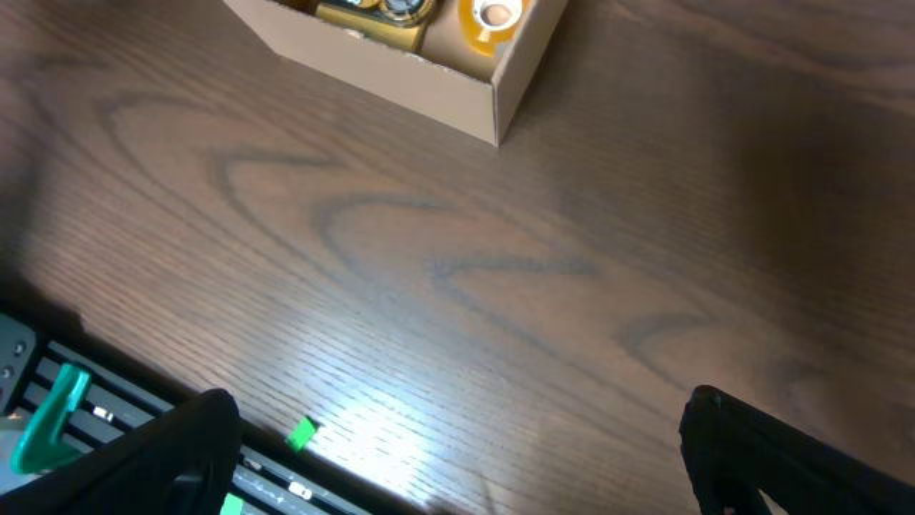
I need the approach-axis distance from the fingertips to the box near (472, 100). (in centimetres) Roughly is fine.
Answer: 21
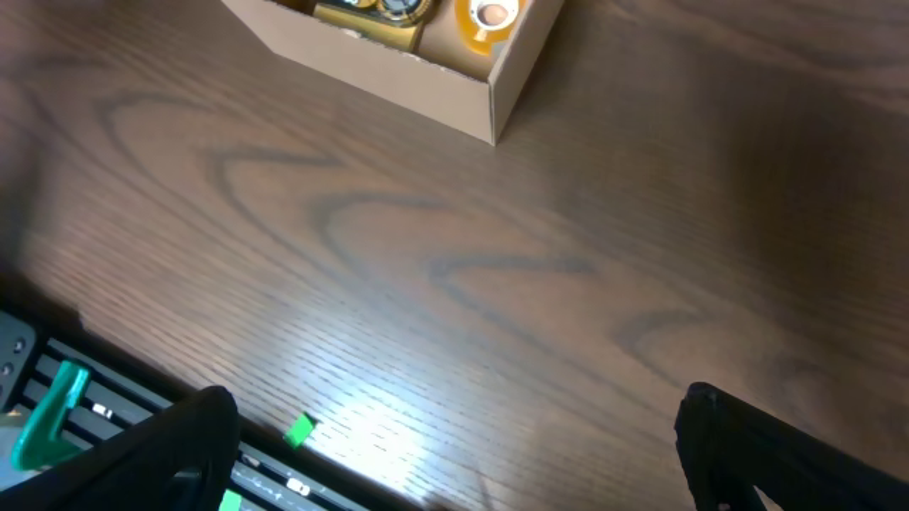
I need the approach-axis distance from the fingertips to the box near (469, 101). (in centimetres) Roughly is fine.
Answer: 21
